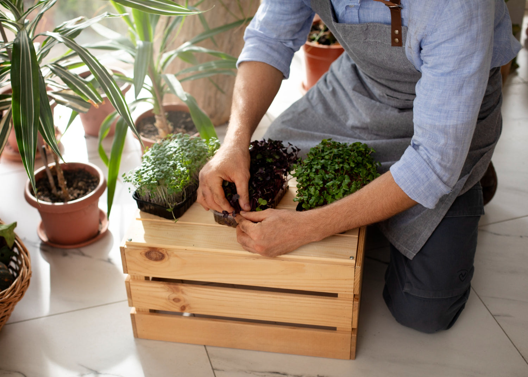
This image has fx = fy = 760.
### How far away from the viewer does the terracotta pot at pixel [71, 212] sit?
189cm.

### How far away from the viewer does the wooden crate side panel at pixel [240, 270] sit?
157cm.

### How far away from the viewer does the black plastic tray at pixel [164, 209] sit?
158cm.

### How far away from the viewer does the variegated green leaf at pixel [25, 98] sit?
149cm.

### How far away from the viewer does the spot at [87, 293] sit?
185cm.

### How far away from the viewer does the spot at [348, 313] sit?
159cm.

